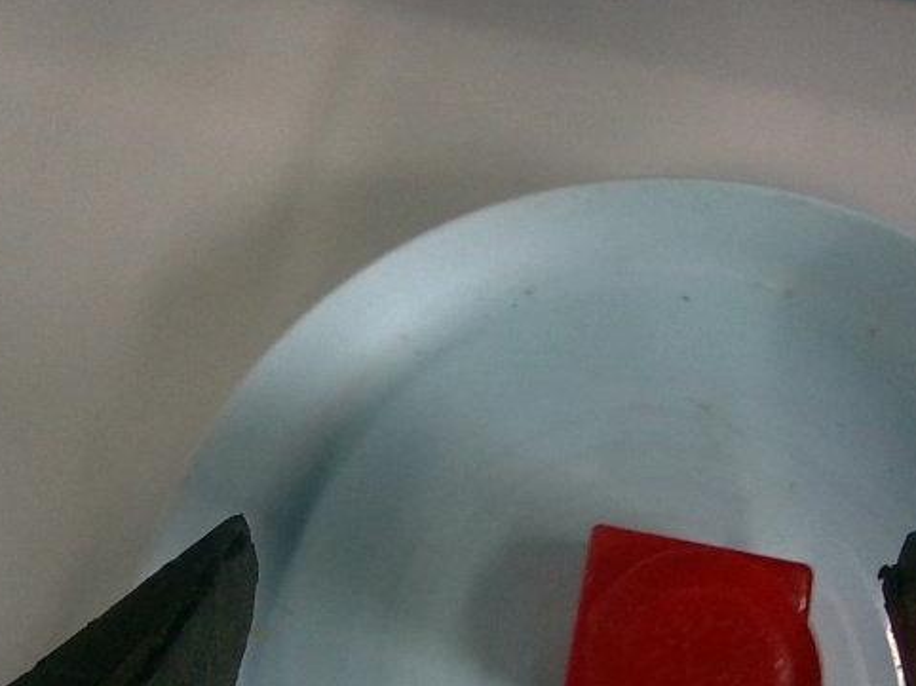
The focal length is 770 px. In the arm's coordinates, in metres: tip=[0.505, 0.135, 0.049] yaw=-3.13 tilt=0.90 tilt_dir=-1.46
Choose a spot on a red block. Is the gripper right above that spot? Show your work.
Red block: pixel (694, 683)
Spot straight below the gripper: (579, 578)
Error right in the image ≈ 0.015 m
Error up in the image ≈ -0.017 m
Image right, in the arm's axes = (cos(yaw), sin(yaw)) = (cos(-3.13), sin(-3.13)) = (-1.000, -0.012)
Image up, in the arm's axes = (-sin(yaw), cos(yaw)) = (0.012, -1.000)
Move = error right × image right + error up × image up = 0.015 × (-1.000, -0.012) + (-0.017) × (0.012, -1.000) = (-0.015, 0.017) m
Target = tip + move = (0.505, 0.135) + (-0.015, 0.017) = (0.490, 0.152) m
Length of the move = √((-0.015)² + 0.017²) = 0.023 m
Lined up (within 0.02 m)? 0.023 ≥ 0.02, so no
